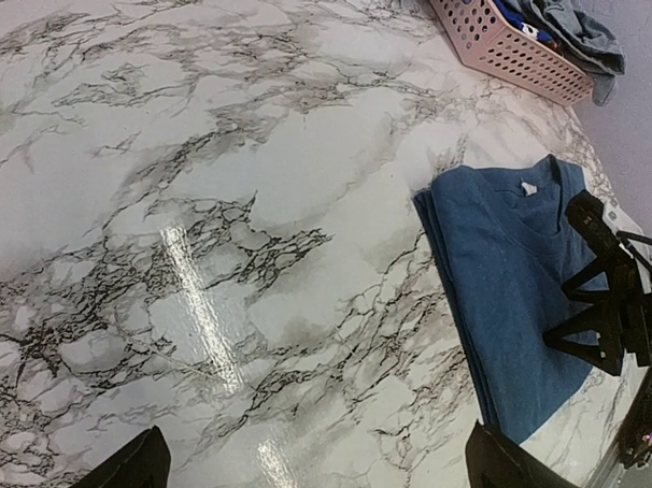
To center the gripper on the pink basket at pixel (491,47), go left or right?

right

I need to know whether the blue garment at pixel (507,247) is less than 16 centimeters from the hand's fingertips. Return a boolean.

false

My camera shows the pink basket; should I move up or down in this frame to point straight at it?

up

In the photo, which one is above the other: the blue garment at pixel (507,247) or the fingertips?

the blue garment at pixel (507,247)

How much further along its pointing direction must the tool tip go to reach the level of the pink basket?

33.7 centimeters

